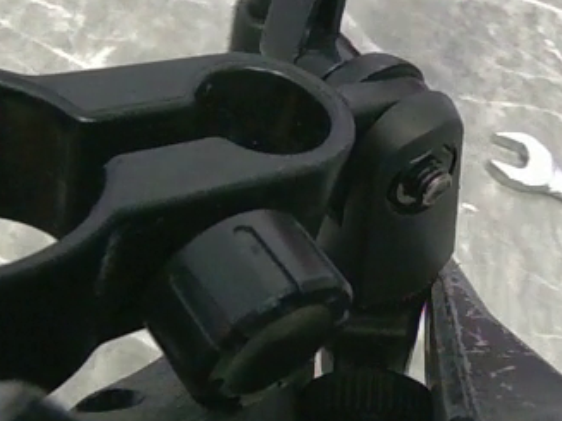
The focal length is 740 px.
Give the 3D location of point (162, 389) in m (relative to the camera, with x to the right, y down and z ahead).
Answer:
(-0.012, 0.019, 0.084)

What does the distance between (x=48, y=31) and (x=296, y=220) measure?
411 mm

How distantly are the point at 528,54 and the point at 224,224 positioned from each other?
50.1 cm

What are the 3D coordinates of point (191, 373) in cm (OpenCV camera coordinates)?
(-0.7, 1.4, 6.7)

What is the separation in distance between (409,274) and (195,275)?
0.148ft

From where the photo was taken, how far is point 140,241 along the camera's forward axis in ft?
0.223

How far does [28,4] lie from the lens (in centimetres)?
45.8

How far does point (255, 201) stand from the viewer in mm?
73

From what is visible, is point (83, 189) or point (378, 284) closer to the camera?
point (83, 189)

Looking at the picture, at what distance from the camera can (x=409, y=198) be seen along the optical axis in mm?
95

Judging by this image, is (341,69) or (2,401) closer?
(2,401)

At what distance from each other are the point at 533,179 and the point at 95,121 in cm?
40.4

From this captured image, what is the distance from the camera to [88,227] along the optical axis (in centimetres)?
6.5

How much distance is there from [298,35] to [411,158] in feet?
0.086

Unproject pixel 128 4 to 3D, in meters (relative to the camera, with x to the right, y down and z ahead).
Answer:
(-0.091, -0.127, 0.473)

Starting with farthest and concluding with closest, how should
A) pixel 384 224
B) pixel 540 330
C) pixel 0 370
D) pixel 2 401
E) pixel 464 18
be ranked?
pixel 464 18, pixel 540 330, pixel 384 224, pixel 0 370, pixel 2 401

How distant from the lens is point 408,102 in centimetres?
9.2

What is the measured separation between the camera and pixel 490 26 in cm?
53.1

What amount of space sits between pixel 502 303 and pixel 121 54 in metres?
0.260

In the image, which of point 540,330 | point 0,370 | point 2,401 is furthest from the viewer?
point 540,330

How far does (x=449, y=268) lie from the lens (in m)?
0.125

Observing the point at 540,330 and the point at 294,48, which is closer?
the point at 294,48

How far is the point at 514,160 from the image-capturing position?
0.456 m
